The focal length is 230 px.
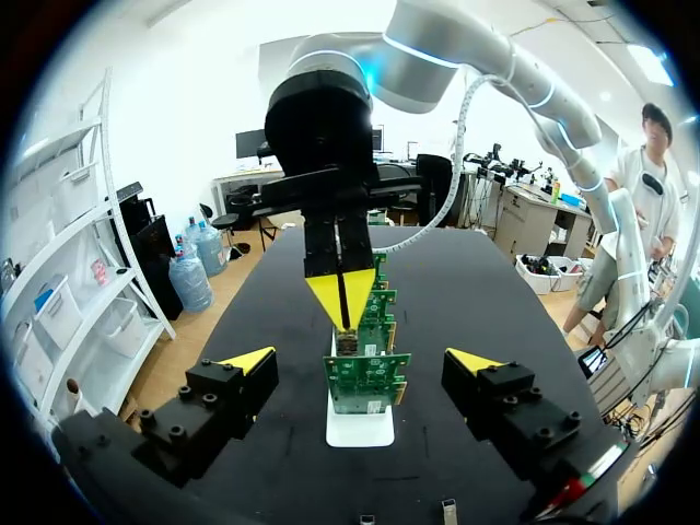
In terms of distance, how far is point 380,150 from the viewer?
2.49 metres

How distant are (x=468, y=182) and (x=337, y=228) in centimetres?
262.1

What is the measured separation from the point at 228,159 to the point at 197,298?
1959 mm

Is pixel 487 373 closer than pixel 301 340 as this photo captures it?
Yes

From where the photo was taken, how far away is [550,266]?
151.4 centimetres

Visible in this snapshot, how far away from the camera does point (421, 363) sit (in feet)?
1.03

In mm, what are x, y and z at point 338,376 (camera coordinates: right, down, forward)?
(-17, 88, 171)

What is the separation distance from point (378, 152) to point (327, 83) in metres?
2.74

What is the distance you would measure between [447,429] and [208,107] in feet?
10.12

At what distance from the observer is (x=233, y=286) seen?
166.4 cm

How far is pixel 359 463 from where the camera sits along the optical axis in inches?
7.48

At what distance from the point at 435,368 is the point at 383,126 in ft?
9.18

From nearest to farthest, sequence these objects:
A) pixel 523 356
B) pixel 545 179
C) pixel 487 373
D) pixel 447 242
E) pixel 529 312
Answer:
1. pixel 487 373
2. pixel 523 356
3. pixel 529 312
4. pixel 447 242
5. pixel 545 179

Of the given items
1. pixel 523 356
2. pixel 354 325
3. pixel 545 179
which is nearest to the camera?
pixel 354 325

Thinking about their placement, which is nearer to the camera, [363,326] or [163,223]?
[363,326]

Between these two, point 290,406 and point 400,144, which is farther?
point 400,144

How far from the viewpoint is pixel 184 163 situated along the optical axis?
160.0cm

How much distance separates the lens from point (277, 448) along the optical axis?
19.7 cm

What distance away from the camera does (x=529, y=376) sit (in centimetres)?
6.1

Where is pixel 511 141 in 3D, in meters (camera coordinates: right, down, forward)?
(1.983, -1.648, 2.195)

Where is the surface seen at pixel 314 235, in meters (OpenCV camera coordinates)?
(-0.031, -0.022, 0.156)

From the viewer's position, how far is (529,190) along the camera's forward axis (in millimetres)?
1808

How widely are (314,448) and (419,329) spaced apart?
0.25m
